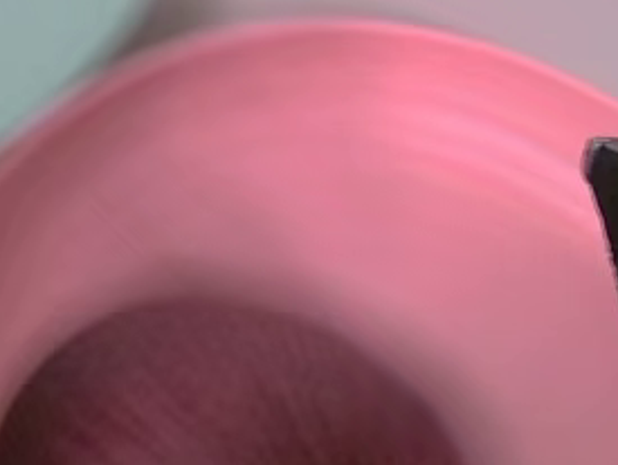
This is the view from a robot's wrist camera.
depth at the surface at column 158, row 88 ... 170 mm.
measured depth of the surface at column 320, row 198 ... 190 mm.
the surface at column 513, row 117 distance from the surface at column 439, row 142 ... 20 mm.
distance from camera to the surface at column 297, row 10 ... 215 mm.
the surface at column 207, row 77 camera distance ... 177 mm.
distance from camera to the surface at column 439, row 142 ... 205 mm.
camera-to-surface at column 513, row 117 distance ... 211 mm.
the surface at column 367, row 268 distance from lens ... 189 mm.
